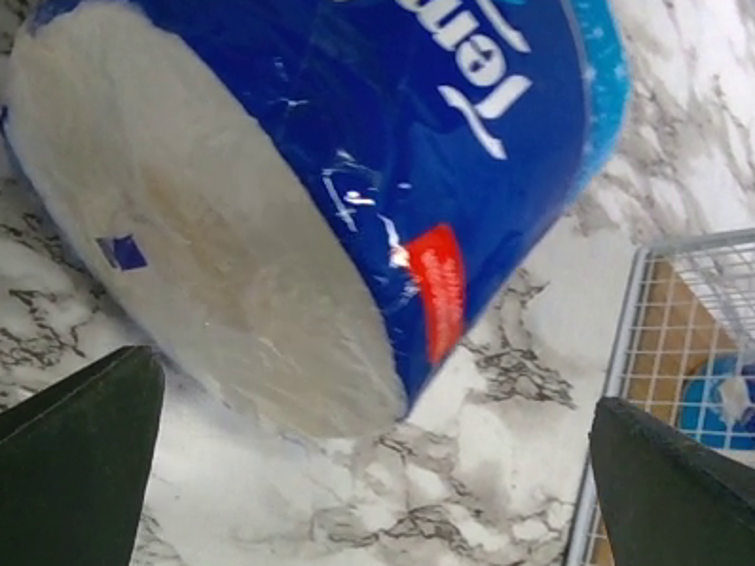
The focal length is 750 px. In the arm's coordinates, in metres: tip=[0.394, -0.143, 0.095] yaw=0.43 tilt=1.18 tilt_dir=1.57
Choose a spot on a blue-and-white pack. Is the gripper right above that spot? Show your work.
Blue-and-white pack: pixel (405, 18)
Where the gripper would land: (360, 416)
Gap right in the picture ≈ -0.014 m (as if seen from straight overhead; perspective puts the point's pixel right of the landing spot)
Gap up in the picture ≈ 0.069 m
Picture right, in the arm's axes = (cos(yaw), sin(yaw)) = (cos(0.43), sin(0.43)) = (0.909, 0.417)
Picture up, in the arm's axes = (-sin(yaw), cos(yaw)) = (-0.417, 0.909)
Move = gap right * picture right + gap up * picture up = -0.014 * (0.909, 0.417) + 0.069 * (-0.417, 0.909) = (-0.041, 0.057) m
New position = tip + move = (0.394, -0.143) + (-0.041, 0.057) = (0.353, -0.086) m
Distance to move = sqrt((-0.041)^2 + 0.057^2) = 0.070 m
Lined up (within 0.02 m)? 0.070 >= 0.02, so no
